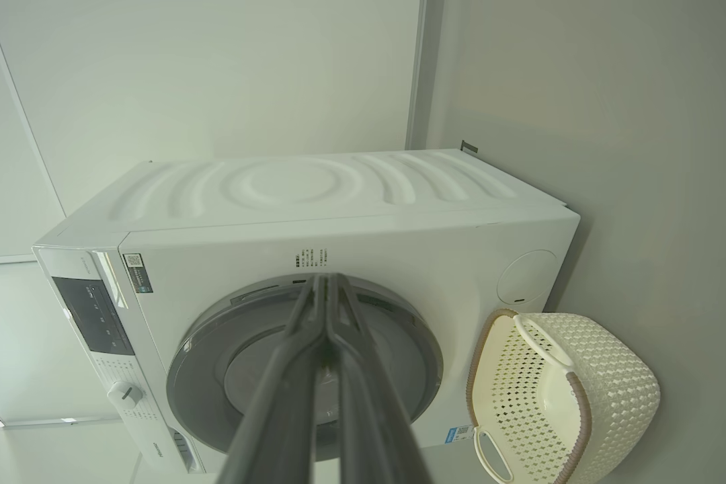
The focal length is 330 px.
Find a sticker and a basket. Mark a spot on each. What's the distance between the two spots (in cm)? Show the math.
Sticker: pixel (138, 274), depth ≈ 43.6 cm
Basket: pixel (550, 441), depth ≈ 57.9 cm
Offset in the image plane ≈ 71.9 cm
Depth offset = 57.9 - 43.6 = 14.3 cm
Straight-line distance = √(offset in the image plane² + depth offset²) = √(71.9² + 14.3²) = 73.3 cm
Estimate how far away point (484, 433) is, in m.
0.61
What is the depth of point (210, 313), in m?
0.48
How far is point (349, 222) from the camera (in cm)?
47.3
